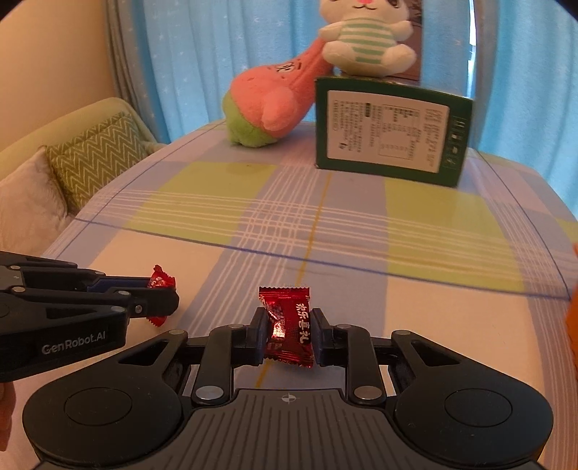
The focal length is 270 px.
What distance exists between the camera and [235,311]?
19.5 cm

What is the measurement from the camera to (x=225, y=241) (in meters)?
0.255

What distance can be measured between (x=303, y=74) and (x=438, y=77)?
11.73 inches

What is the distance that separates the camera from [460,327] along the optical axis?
0.168 meters

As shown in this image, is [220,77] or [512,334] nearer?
[512,334]

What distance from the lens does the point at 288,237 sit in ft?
0.833

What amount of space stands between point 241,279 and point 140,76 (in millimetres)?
1301

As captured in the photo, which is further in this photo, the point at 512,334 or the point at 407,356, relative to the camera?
the point at 512,334

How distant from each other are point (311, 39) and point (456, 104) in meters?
0.527

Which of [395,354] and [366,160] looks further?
[366,160]

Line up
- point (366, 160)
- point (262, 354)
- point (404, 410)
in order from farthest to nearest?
1. point (366, 160)
2. point (262, 354)
3. point (404, 410)

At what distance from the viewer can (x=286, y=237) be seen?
0.254 meters

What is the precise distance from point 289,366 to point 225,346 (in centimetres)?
9.5

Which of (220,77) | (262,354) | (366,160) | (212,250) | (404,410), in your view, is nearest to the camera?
(404,410)

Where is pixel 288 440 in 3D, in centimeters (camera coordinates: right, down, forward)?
(0.0, 3.7, 4.3)

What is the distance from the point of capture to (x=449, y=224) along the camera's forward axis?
0.840ft

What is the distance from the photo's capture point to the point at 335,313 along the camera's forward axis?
0.190 meters

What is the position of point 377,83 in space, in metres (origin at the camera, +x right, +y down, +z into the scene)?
(0.106, -0.197, 0.264)

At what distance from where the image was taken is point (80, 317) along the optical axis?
79mm

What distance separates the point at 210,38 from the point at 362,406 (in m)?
1.033

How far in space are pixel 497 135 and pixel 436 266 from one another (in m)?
0.534

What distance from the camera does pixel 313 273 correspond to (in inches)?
8.65

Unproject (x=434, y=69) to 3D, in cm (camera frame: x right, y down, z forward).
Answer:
(30.7, -37.6, 40.8)
